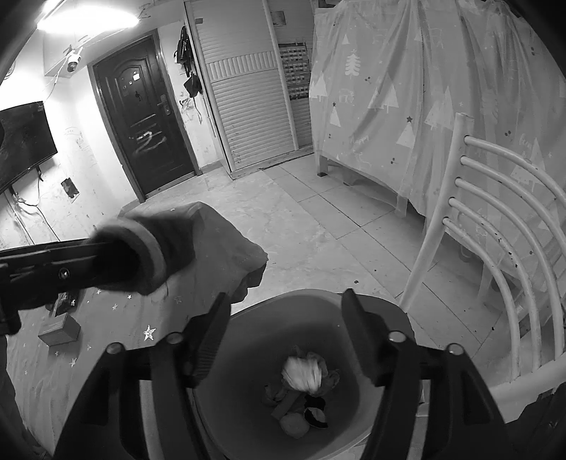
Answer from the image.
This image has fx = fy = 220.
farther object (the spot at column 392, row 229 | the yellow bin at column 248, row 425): spot at column 392, row 229
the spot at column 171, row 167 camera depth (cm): 234
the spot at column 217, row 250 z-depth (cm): 29
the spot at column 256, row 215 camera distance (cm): 161
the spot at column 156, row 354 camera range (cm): 6
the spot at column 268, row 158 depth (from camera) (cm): 220
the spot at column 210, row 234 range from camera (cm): 28
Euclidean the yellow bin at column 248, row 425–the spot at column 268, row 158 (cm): 228
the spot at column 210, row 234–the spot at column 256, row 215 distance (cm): 135
